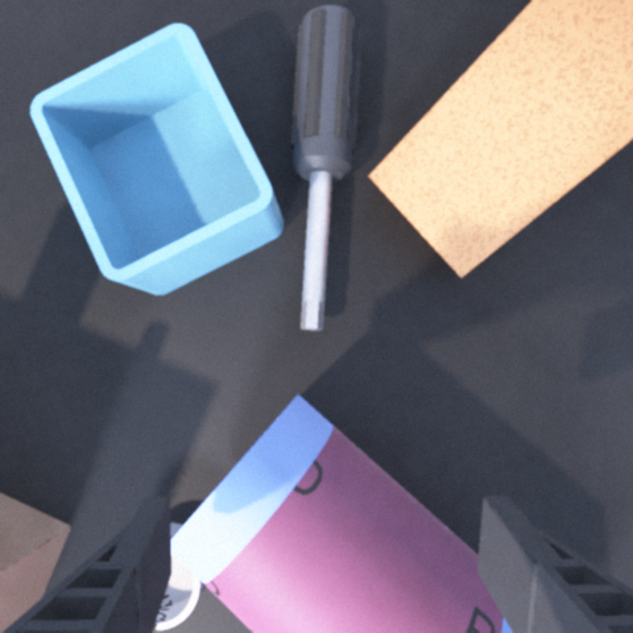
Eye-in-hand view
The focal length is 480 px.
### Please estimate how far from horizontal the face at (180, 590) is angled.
About 0°

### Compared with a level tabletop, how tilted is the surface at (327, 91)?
About 7°

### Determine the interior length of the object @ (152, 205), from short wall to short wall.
About 6.3 cm

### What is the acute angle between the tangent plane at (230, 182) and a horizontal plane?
About 0°

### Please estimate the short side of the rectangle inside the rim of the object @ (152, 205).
About 5.3 cm

